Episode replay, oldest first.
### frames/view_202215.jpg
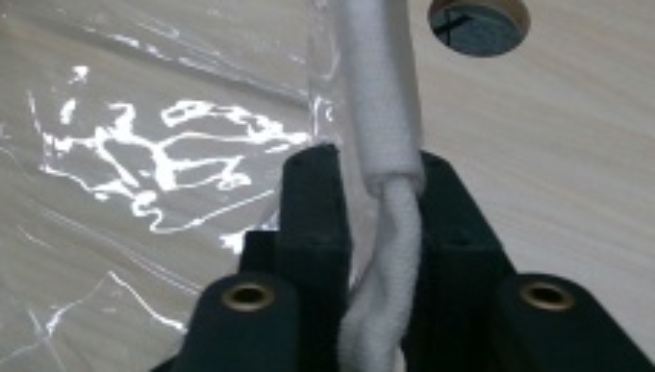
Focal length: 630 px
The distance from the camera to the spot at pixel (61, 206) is 0.275 m.
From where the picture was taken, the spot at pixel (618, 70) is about 0.297 m away.
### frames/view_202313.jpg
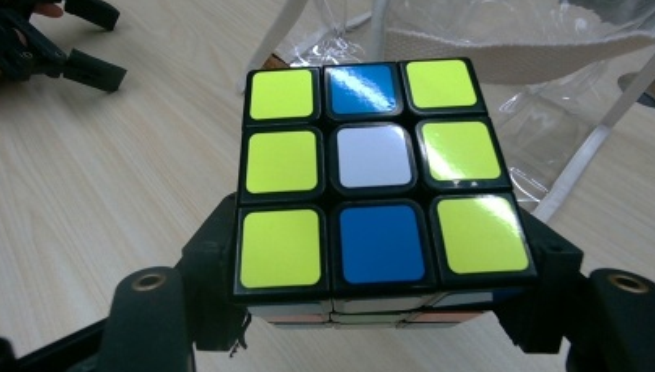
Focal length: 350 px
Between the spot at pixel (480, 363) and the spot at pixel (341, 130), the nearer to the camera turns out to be the spot at pixel (341, 130).
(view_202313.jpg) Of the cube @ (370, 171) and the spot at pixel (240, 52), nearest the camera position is the cube @ (370, 171).
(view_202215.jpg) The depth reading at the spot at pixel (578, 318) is 0.069 m.
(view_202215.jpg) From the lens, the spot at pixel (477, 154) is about 0.280 m away.
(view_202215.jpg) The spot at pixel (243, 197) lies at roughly 0.274 m from the camera.
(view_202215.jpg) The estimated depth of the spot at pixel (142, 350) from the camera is 0.246 m.
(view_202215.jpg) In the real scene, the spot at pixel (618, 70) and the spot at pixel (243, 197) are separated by 0.185 m, point to point.
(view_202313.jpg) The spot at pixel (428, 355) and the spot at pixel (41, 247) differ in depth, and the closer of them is the spot at pixel (428, 355).
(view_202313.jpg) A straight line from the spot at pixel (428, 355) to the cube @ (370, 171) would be 0.160 m long.
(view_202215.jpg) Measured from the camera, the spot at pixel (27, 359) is 0.246 m away.
